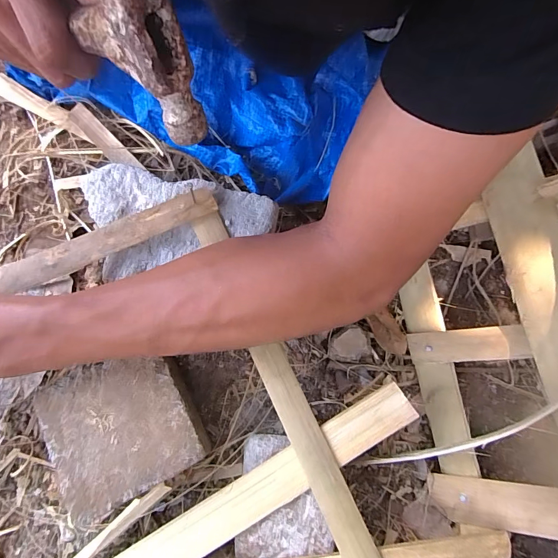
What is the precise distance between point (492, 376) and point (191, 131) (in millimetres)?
331

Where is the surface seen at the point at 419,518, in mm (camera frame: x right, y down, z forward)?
(111, 191, 296)

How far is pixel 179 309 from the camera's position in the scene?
0.729 feet

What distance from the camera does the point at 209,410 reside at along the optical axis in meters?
0.321

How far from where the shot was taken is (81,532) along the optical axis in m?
0.277

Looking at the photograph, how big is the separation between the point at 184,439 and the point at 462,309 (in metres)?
0.278

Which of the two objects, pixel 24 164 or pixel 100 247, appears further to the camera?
pixel 24 164

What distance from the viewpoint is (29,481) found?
293mm

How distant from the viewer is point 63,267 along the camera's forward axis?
26.4cm

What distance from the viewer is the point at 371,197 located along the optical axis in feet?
0.640

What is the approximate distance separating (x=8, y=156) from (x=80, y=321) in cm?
28.3

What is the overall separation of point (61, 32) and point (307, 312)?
0.197 m

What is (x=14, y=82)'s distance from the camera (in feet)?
1.216

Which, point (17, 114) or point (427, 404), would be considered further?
point (17, 114)

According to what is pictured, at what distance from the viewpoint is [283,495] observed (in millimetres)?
267

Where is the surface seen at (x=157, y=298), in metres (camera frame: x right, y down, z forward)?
(-0.077, 0.012, 0.223)

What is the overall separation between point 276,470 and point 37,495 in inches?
8.11

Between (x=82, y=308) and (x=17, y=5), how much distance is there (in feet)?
0.522

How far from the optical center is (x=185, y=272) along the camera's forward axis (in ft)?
0.756

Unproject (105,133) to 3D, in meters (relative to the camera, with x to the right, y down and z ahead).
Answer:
(-0.173, -0.145, 0.350)

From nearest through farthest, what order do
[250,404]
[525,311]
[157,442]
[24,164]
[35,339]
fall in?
1. [35,339]
2. [157,442]
3. [525,311]
4. [250,404]
5. [24,164]

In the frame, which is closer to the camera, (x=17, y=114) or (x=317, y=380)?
(x=317, y=380)

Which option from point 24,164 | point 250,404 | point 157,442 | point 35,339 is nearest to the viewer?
point 35,339
